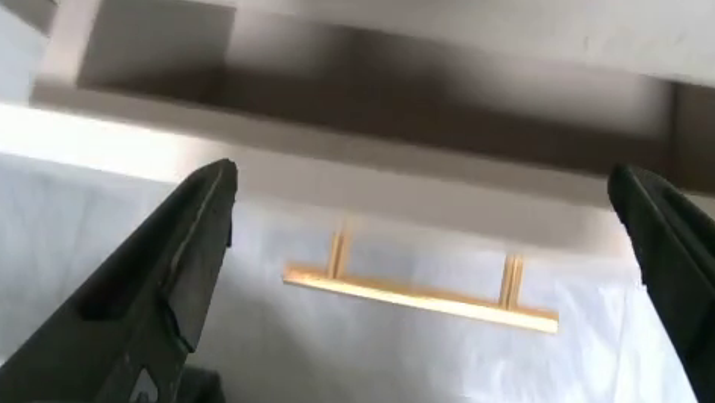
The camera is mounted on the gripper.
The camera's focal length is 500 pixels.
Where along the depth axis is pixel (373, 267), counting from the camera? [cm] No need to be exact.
Approximately 76 cm.
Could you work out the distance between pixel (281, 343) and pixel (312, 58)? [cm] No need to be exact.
Approximately 51 cm.
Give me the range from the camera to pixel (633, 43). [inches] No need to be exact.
Approximately 6 in.
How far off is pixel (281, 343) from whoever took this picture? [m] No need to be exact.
Approximately 0.74 m.
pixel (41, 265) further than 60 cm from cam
Yes.
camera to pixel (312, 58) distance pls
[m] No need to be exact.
Approximately 0.34 m.
